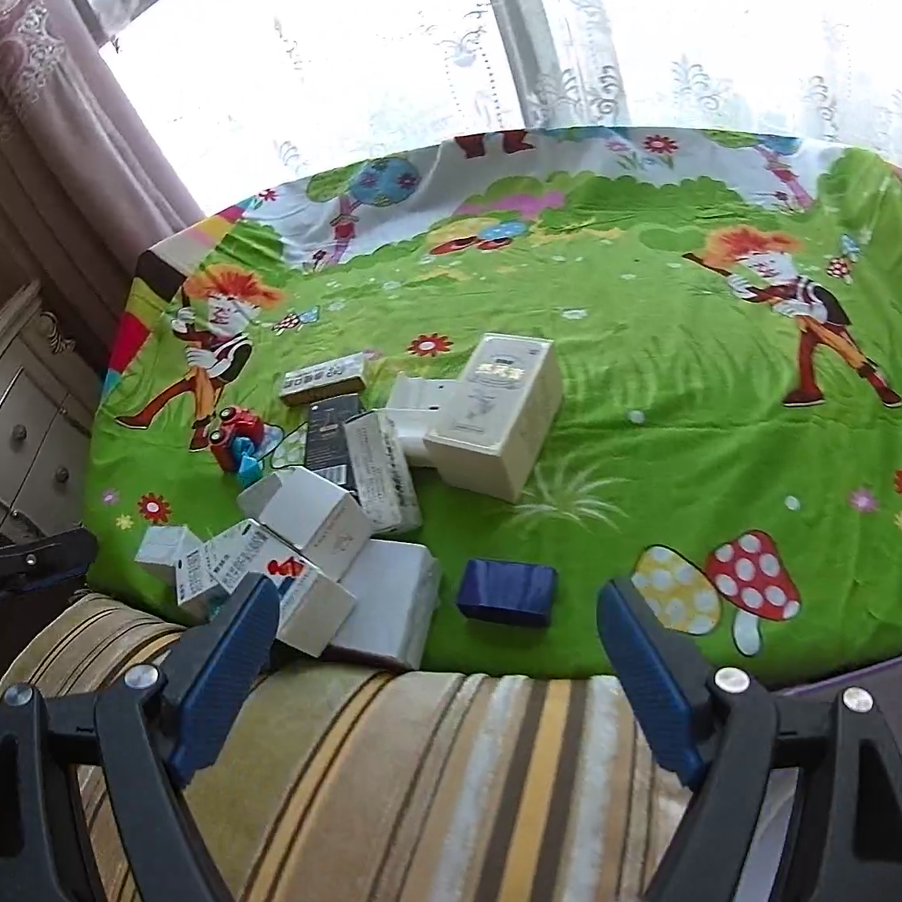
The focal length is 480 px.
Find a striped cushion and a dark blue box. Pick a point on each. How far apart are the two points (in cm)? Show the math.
Striped cushion: pixel (432, 785), depth ≈ 15.0 cm
Dark blue box: pixel (507, 592), depth ≈ 23.6 cm
Difference across the image ≈ 6.5 cm
Depth difference = 23.6 - 15.0 = 8.6 cm
Distance = sqrt(difference across the image^2 + depth difference^2) = sqrt(6.5^2 + 8.6^2) = 10.8 cm
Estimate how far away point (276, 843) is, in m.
0.129
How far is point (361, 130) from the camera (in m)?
0.637
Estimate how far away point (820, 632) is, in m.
0.185
